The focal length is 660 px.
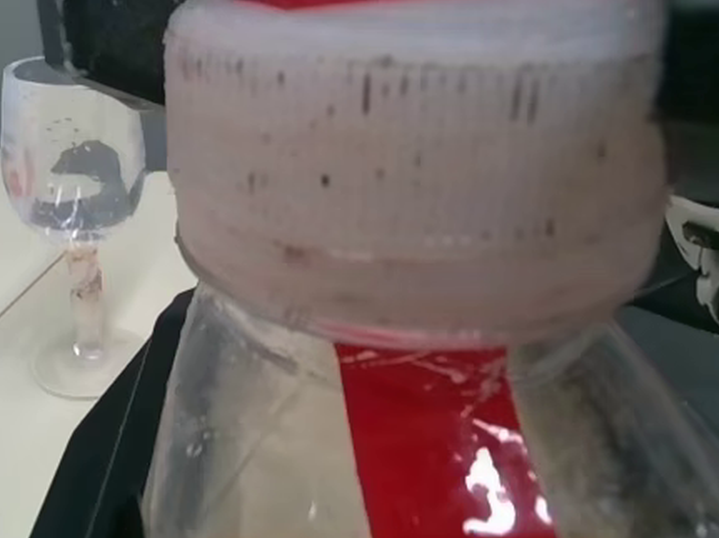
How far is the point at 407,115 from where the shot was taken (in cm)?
6.1

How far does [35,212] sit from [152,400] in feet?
0.949

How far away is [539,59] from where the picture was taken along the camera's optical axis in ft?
0.194

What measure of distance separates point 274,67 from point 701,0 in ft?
0.123

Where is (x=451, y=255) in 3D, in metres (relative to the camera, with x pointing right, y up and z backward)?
(0.009, 0.001, -0.067)

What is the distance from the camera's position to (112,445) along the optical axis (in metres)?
0.065

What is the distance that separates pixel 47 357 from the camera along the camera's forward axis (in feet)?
1.250

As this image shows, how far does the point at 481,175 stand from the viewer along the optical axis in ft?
0.209

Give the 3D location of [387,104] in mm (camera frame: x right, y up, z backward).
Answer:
(3, 15, -60)

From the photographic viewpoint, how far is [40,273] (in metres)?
0.456

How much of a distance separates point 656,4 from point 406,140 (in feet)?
0.091

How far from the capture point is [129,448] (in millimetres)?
65

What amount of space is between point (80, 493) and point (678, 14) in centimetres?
7.0

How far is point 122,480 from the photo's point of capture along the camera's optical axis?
0.205 ft
